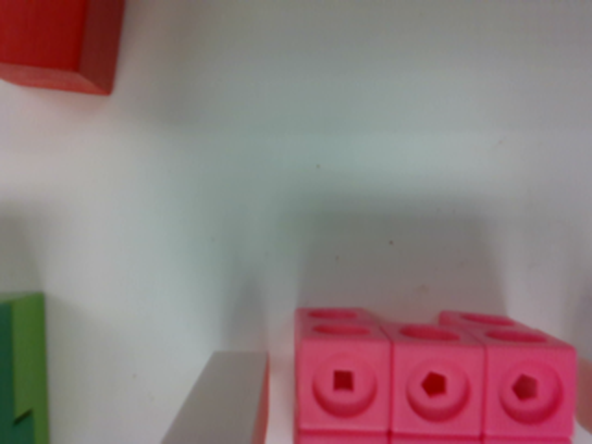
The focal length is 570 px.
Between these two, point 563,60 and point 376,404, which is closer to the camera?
point 376,404

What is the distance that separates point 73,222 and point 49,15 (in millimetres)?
56

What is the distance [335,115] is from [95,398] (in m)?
0.10

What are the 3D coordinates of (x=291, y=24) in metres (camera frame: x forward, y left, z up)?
(0.161, 0.002, 0.055)

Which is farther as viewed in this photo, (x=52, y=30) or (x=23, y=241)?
(x=23, y=241)

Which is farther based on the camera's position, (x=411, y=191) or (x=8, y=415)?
(x=411, y=191)

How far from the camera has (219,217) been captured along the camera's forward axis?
16.1 centimetres

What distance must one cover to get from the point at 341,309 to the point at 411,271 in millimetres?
23

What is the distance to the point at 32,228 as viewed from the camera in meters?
0.16

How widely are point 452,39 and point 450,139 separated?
28 mm

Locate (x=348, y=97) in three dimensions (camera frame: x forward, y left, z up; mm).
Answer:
(161, -15, 35)

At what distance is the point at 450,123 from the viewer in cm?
16.2

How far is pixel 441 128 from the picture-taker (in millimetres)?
162

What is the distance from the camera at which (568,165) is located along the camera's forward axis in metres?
0.16

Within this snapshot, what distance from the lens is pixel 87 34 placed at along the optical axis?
137mm

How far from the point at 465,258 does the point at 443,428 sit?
5.5 cm

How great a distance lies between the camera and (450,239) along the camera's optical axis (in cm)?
16.2

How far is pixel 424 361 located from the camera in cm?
12.2

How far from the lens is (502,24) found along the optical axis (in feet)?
0.53

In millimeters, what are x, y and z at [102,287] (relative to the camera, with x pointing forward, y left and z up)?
(160, 55, -19)

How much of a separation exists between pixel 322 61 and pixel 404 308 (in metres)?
0.07
